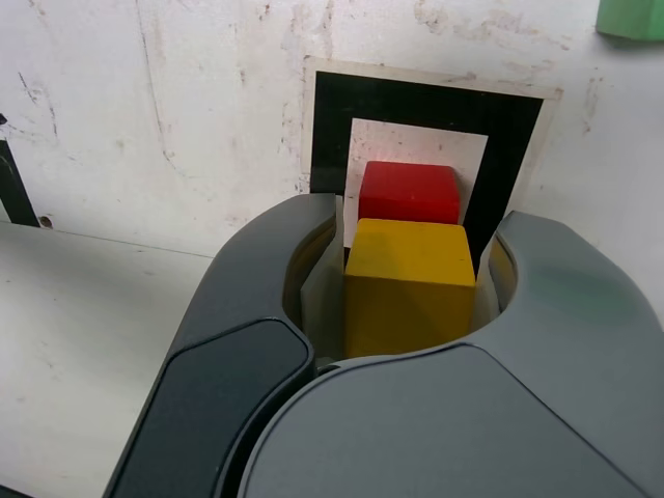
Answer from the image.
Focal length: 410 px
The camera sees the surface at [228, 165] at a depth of 21 centimetres.
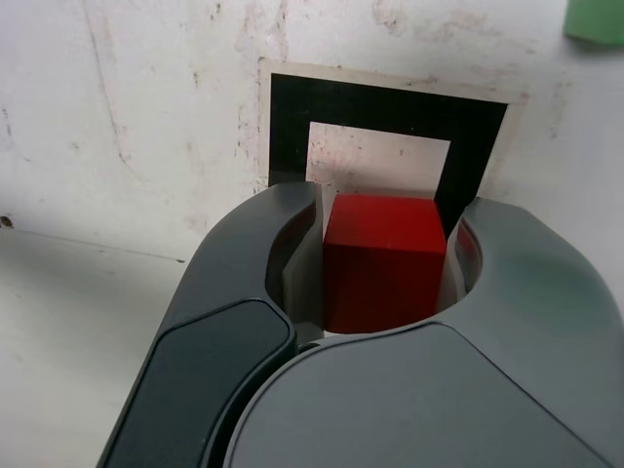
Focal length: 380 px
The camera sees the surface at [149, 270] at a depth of 23 centimetres.
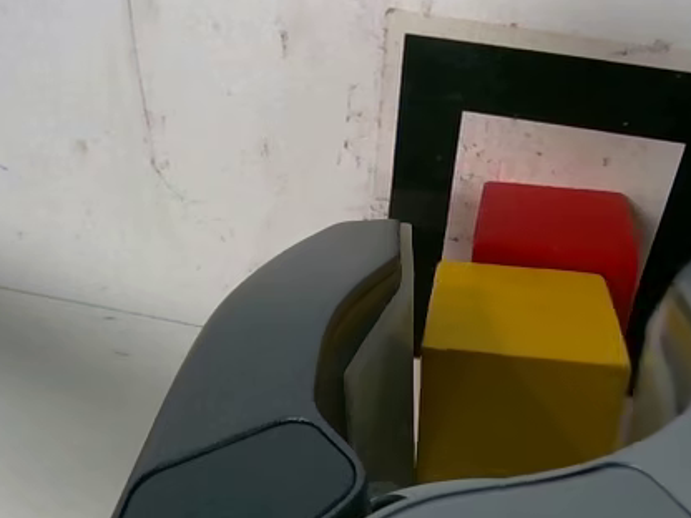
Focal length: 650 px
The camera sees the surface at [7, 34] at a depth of 21 centimetres.
